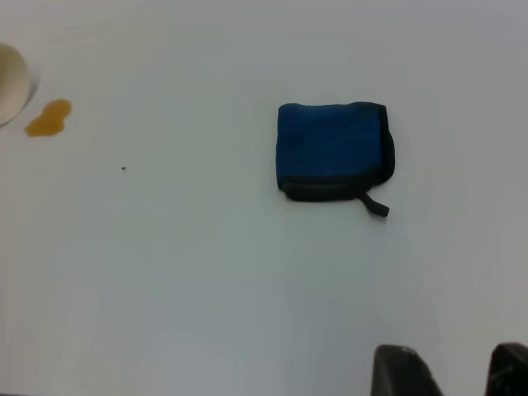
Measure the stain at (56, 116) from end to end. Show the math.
Real size ≈ 5.6 cm
Endpoints: (37, 136), (70, 102)
Size in the image = √((70 - 37)² + (136 - 102)²) = 47 px
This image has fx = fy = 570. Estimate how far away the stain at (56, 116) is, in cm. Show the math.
Depth = focal length · real size / size in the image = 570 · 5.6 / 47 = 67.9 cm
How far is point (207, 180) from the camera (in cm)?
58.2
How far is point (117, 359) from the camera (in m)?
0.488
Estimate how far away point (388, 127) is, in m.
0.604
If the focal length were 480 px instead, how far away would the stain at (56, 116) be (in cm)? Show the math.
Depth = focal length · real size / size in the image = 480 · 5.6 / 47 = 57.2 cm
